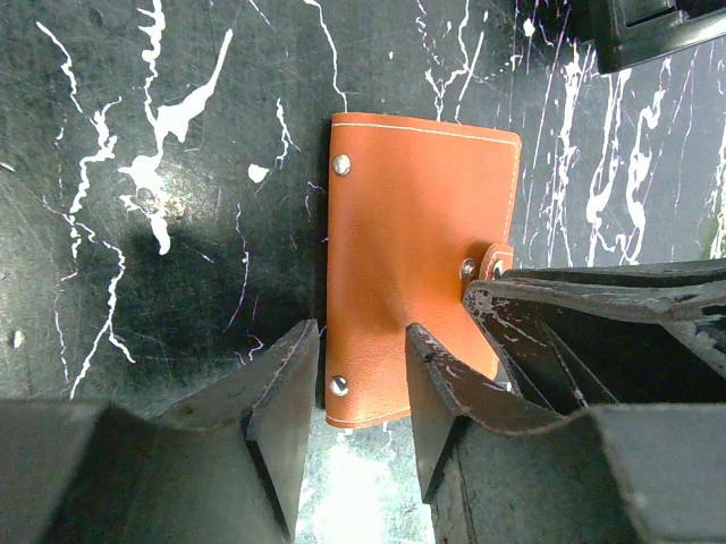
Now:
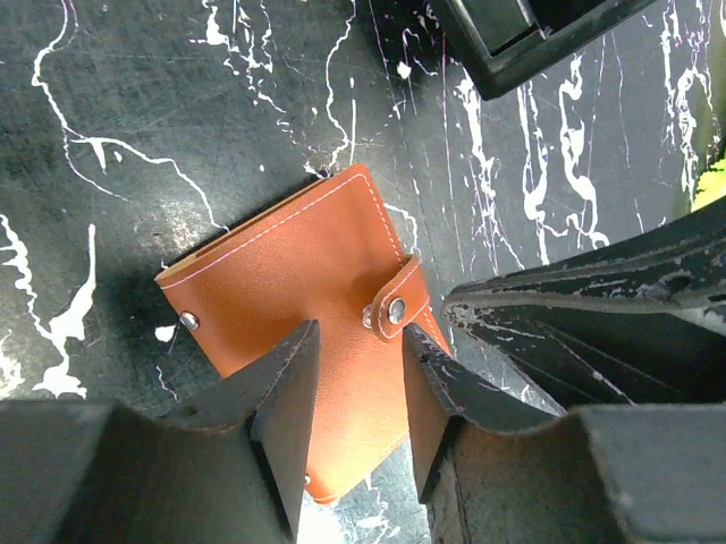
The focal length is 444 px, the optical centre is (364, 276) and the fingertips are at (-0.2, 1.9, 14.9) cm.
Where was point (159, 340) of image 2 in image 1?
[249, 178]
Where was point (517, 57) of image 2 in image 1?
[641, 38]
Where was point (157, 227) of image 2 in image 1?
[283, 62]
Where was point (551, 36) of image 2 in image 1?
[688, 21]
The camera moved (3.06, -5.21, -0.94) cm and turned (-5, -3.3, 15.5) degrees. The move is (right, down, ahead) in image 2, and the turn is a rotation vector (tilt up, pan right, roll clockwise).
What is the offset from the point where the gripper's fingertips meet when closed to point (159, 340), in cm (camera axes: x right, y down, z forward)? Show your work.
Match in image 1: (249, 178)
Lens distortion: small
Without the rotation = (249, 178) rotated by (5, 3.3, -15.5) degrees = (246, 170)
Parallax in y = 170 - 340 = -170 px
Pixels from centre = 170 - 276 = -106 px
Depth = (focal length × move down - pixels from centre × move ahead) / parallax = (444 × (-5.21) - (-106) × (-0.94)) / (-170) = (-2313.24 - 99.64) / (-170) = -2412.88 / (-170) = 14.2 cm
Right of the camera = (x - centre x) × depth / focal length = (159 - 364) × 14.2 / 444 = -6.6 cm
Down from the camera = (y - centre y) × depth / focal length = (340 - 276) × 14.2 / 444 = 2.0 cm
From the fingertips = (right, down, depth) - fingertips = (-6.6, 2.0, 14.2) - (-0.2, 1.9, 14.9) = (-6.4, 0.1, -0.7) cm
Would closing now pinch that exact spot? no
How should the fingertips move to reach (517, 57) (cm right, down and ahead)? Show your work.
Match in image 1: (641, 38)
Lens distortion: small
Without the rotation = (641, 38) rotated by (5, 3.3, -15.5) degrees = (608, -101)
Parallax in y = -101 - 57 = -158 px
Pixels from centre = -101 - 276 = -377 px
Depth = (focal length × move down - pixels from centre × move ahead) / parallax = (444 × (-5.21) - (-377) × (-0.94)) / (-158) = (-2313.24 - 354.38) / (-158) = -2667.62 / (-158) = 16.9 cm
Right of the camera ≈ 5.9 cm
Down from the camera ≈ -8.4 cm
From the fingertips = (right, down, depth) - fingertips = (5.9, -8.4, 16.9) - (-0.2, 1.9, 14.9) = (6.1, -10.3, 2.0) cm
Would closing now pinch that exact spot? no
